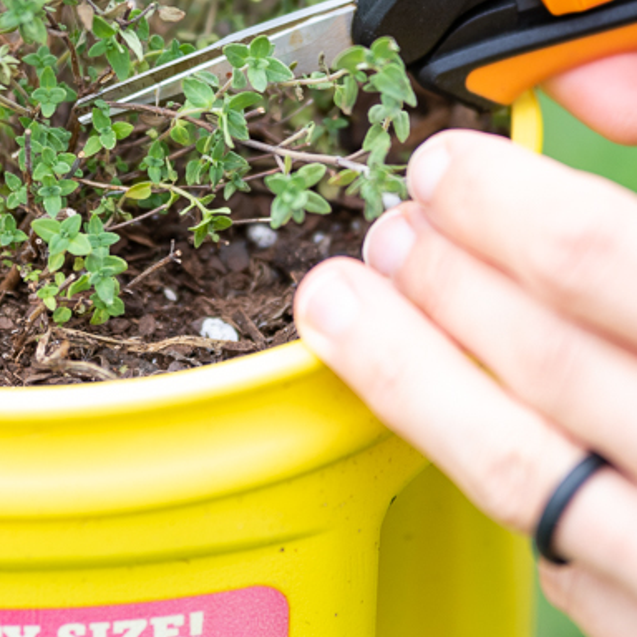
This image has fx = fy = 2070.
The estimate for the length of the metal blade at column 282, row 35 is 54 mm.
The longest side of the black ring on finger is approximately 19 mm.
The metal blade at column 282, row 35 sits 391 mm from the camera.
